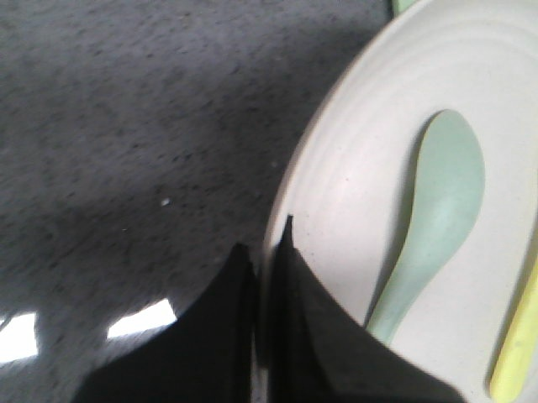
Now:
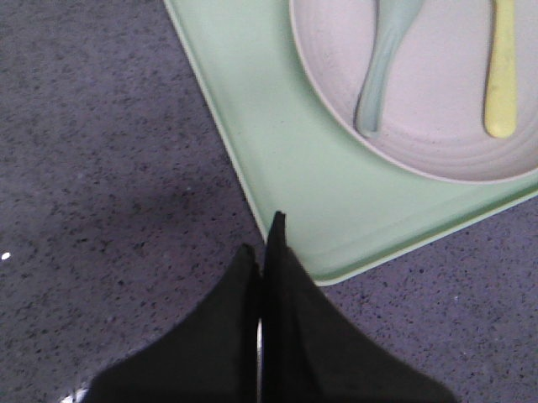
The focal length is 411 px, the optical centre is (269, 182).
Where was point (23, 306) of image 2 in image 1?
[180, 157]
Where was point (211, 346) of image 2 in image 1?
on the gripper
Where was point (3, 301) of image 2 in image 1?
[162, 145]
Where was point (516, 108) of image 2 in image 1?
out of view
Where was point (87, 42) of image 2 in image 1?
out of view
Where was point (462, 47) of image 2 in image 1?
out of view
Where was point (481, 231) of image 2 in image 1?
out of view
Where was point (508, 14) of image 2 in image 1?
out of view
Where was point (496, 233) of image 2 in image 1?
out of view
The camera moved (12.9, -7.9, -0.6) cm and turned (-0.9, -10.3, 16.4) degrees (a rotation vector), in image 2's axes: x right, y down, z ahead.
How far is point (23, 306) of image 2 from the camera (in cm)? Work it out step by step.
Match in image 1: (180, 157)
Lens distortion: small
Without the rotation = (180, 157) rotated by (0.9, 10.3, -16.4) degrees = (250, 166)
Disparity in x = 250 − 23 = 227 px
Pixels from centre = 250 − 269 = -19 px
Depth = (focal length × move right − pixels from centre × move ahead) ÷ disparity = (411 × 12.9 − (-19) × (-0.6)) ÷ 227 = (5301.9 − 11.4) ÷ 227 = 5290.5 ÷ 227 = 23.3 cm
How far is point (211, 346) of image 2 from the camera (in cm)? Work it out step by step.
Match in image 1: it moves with the camera, so can't triangulate
Depth by eye ≈ 6.8 cm
